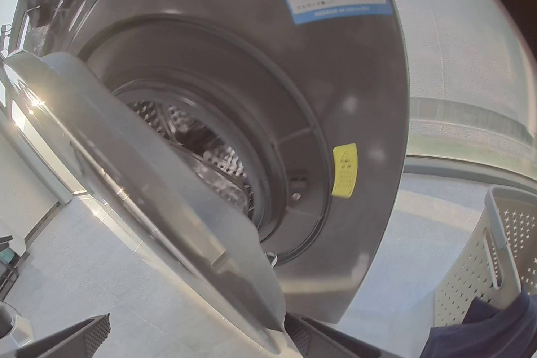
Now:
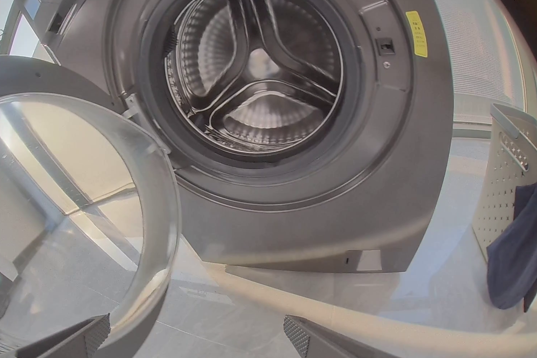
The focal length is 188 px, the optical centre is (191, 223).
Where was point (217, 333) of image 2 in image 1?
[177, 334]
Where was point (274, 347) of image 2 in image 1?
[213, 354]
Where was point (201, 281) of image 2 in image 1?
[174, 289]
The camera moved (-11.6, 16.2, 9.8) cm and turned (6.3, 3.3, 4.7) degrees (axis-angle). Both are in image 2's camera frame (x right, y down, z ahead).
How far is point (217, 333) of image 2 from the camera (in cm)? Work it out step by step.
Same point in image 1: (177, 334)
Lens distortion: too large to triangulate
Estimated depth ≈ 44.9 cm
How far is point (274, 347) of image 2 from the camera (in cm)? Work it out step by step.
Same point in image 1: (213, 354)
Lens distortion: too large to triangulate
Estimated depth ≈ 35.7 cm
